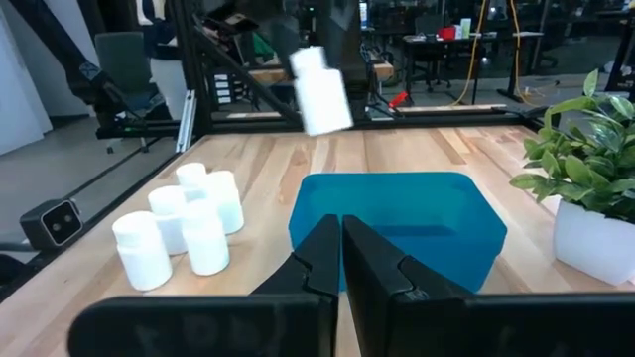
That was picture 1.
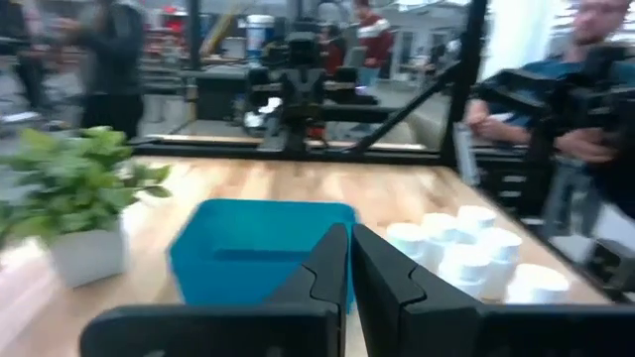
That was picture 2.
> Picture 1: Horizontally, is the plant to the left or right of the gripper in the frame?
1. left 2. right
2.
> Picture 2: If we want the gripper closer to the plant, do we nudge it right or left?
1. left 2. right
1.
